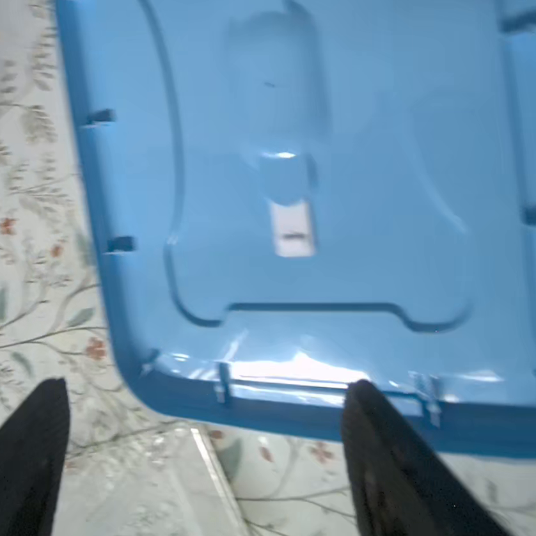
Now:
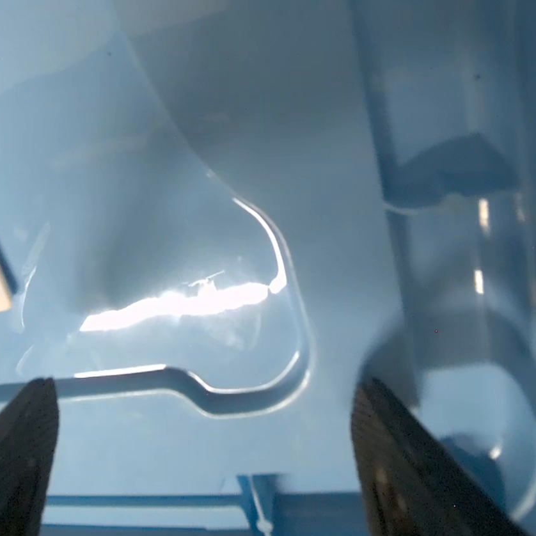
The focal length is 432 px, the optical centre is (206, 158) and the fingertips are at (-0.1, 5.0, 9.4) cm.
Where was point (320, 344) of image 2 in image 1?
[480, 299]
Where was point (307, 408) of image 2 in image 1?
[468, 335]
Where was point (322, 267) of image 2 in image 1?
[487, 254]
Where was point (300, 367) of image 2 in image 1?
[466, 311]
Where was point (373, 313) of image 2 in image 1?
[512, 283]
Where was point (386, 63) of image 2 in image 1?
[527, 160]
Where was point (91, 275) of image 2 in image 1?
[361, 244]
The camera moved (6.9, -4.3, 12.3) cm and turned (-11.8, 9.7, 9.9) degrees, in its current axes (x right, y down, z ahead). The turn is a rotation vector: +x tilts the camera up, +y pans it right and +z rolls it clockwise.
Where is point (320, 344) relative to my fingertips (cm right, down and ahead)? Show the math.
Same point in image 1: (480, 299)
Lens distortion: small
With the camera's turn undone = (480, 299) rotated by (11.8, -9.7, -9.9) degrees = (390, 161)
Parallax in y = 161 - 344 = -183 px
Pixels from centre = 161 - 158 = 3 px
Depth = (focal length * move down - pixels from centre * move ahead) / parallax = (432 * (-4.3) - 3 * 12.3) / (-183) = (-1857.6 - 36.9) / (-183) = -1894.5 / (-183) = 10.4 cm
Right of the camera: about 2.8 cm
Down from the camera: about 4.2 cm
Offset = (right, down, depth) - fingertips = (2.8, 4.2, 10.4) - (-0.1, 5.0, 9.4) = (2.9, -0.8, 1.0) cm
Between the fingers? maybe
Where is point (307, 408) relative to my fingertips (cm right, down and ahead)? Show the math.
Same point in image 1: (468, 335)
Lens distortion: small
With the camera's turn undone = (468, 335) rotated by (11.8, -9.7, -9.9) degrees = (382, 193)
Parallax in y = 193 - 408 = -215 px
Pixels from centre = 193 - 158 = 35 px
Depth = (focal length * move down - pixels from centre * move ahead) / parallax = (432 * (-4.3) - 35 * 12.3) / (-215) = (-1857.6 - 430.5) / (-215) = -2288.1 / (-215) = 10.6 cm
Right of the camera: about 2.5 cm
Down from the camera: about 5.7 cm
Offset = (right, down, depth) - fingertips = (2.5, 5.7, 10.6) - (-0.1, 5.0, 9.4) = (2.6, 0.7, 1.2) cm
Between the fingers? maybe
